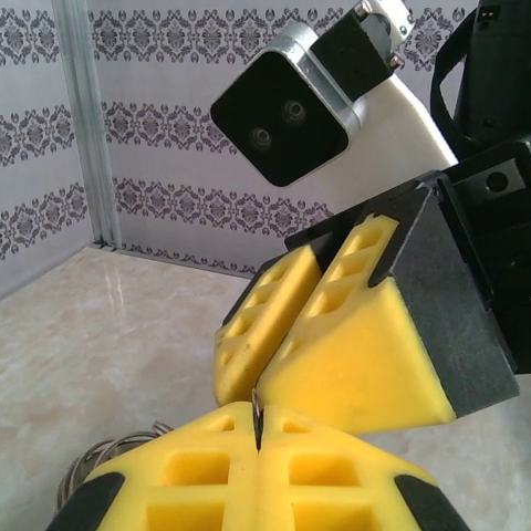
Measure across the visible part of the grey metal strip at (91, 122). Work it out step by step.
Physical span ≈ 4.7 cm
Edge pixels: (74, 125), (102, 121)
Span in the image = sqrt((102 - 74)^2 + (125 - 121)^2) = 28 px
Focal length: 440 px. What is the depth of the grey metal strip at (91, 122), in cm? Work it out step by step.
Distance = focal length * physical span / span in the image = 440 * 4.7 / 28 = 73.9 cm
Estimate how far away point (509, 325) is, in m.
0.130
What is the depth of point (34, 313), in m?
0.596
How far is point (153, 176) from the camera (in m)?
0.773
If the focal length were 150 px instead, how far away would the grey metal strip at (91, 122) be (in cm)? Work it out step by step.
Distance = focal length * physical span / span in the image = 150 * 4.7 / 28 = 25.2 cm
